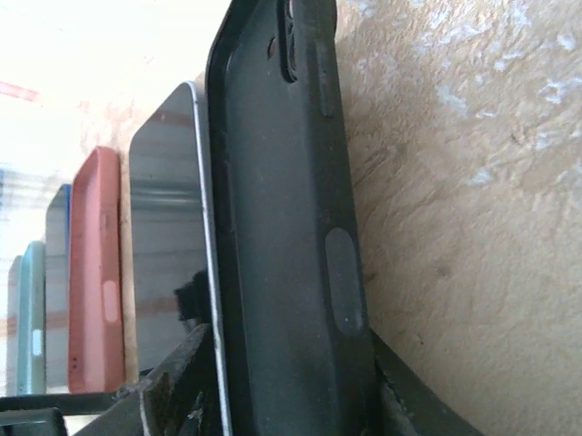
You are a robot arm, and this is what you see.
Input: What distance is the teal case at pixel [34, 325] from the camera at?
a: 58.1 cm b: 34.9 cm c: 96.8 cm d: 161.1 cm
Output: b
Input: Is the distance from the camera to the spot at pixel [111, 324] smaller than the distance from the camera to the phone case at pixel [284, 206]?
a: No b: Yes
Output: a
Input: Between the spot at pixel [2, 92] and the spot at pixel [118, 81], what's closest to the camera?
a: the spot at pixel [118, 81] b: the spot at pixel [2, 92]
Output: a
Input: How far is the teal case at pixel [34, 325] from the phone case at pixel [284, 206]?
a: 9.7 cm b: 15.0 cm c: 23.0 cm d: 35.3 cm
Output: d
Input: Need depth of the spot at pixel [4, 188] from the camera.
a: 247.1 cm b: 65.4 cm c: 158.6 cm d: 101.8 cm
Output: b
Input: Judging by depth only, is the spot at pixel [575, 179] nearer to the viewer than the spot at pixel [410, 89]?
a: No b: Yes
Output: b
